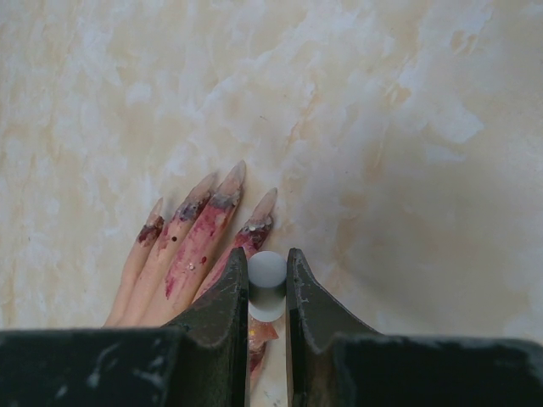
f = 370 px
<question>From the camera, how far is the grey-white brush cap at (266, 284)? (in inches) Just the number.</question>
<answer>4.9</answer>
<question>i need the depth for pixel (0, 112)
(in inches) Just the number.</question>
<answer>13.6</answer>
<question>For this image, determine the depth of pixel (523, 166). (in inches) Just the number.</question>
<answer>4.8</answer>
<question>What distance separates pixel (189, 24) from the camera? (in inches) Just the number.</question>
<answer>8.3</answer>
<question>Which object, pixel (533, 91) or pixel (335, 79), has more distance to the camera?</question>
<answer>pixel (335, 79)</answer>
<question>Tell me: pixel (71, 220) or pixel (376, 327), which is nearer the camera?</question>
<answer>pixel (376, 327)</answer>
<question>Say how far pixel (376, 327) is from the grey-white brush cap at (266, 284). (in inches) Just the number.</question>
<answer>2.3</answer>
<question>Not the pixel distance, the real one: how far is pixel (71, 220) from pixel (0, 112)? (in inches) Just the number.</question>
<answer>6.1</answer>
